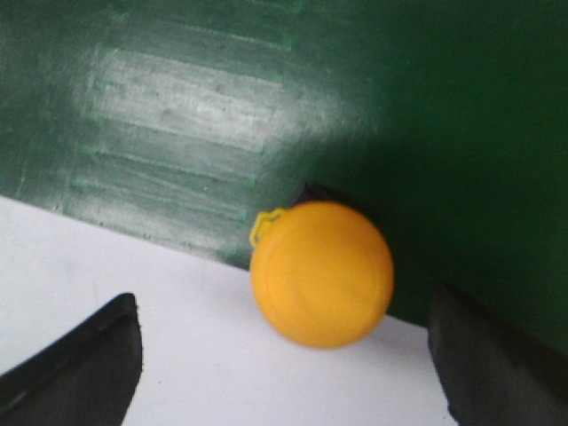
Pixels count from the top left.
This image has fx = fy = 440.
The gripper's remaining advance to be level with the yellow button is 1.1 inches.
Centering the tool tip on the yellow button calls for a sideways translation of 0.4 inches to the right.
